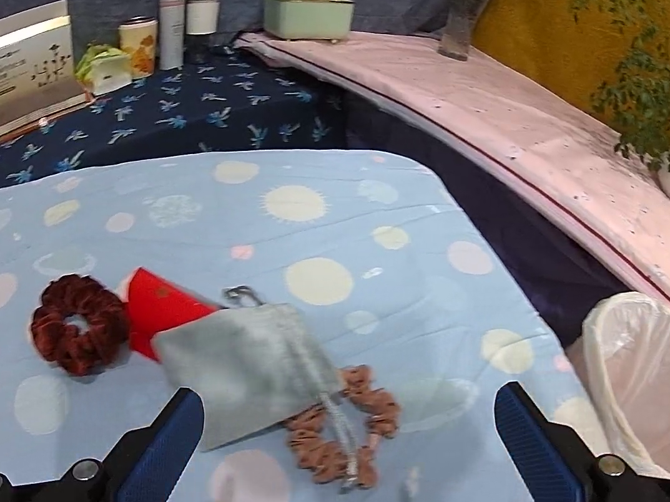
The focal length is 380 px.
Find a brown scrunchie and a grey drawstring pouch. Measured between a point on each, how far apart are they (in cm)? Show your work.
Brown scrunchie: pixel (62, 342), depth ≈ 19.9 cm
Grey drawstring pouch: pixel (256, 367), depth ≈ 21.4 cm
Difference across the image ≈ 13.5 cm
Depth difference = 21.4 - 19.9 = 1.5 cm
Total distance = √(difference across the image² + depth difference²) = √(13.5² + 1.5²) = 13.6 cm
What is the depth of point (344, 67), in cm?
63.3
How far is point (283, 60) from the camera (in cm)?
72.3
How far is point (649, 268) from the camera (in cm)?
36.1
